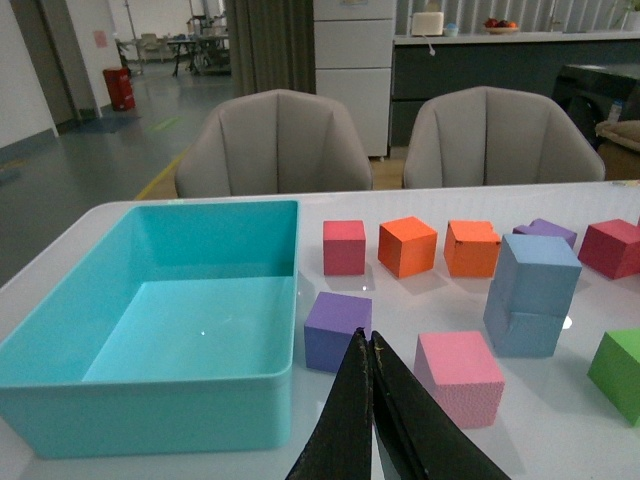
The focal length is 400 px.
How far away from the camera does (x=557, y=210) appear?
77.5cm

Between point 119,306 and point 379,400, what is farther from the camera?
point 119,306

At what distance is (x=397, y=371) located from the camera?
0.082 metres

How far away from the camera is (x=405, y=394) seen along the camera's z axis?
75 mm

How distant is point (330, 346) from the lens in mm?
399

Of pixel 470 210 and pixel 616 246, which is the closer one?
pixel 616 246

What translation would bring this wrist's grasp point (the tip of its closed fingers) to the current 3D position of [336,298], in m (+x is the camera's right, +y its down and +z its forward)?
(0.009, 0.035, 0.330)

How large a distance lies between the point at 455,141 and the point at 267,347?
82.7cm

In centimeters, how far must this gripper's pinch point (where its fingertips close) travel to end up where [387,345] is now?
1.3

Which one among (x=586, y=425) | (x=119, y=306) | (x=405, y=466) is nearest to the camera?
(x=405, y=466)

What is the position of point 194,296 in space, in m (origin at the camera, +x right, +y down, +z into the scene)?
(-0.172, 0.069, 0.548)

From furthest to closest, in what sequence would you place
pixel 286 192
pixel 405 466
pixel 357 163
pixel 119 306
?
1. pixel 286 192
2. pixel 357 163
3. pixel 119 306
4. pixel 405 466

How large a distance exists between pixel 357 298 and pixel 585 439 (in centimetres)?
24.2

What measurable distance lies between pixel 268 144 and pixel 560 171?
764mm

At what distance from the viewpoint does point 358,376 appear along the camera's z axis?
8.0cm

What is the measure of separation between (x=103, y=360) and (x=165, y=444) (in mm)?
163

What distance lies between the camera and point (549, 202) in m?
0.803

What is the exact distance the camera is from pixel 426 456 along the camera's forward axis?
61 mm

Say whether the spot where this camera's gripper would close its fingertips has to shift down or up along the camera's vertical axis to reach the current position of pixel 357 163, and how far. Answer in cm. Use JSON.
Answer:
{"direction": "up", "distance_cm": 22.1}

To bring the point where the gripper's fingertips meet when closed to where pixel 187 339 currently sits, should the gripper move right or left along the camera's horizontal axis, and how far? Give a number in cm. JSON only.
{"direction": "left", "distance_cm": 16.7}

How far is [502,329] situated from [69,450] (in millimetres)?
428

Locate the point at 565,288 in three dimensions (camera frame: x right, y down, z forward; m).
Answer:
(0.239, 0.041, 0.385)

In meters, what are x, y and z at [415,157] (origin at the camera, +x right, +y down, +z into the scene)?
(0.237, -0.220, 0.991)

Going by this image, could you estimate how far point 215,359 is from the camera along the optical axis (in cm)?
44.8

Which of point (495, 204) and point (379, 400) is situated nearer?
point (379, 400)

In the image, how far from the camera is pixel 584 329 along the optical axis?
1.553 feet

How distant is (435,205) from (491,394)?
51.9cm
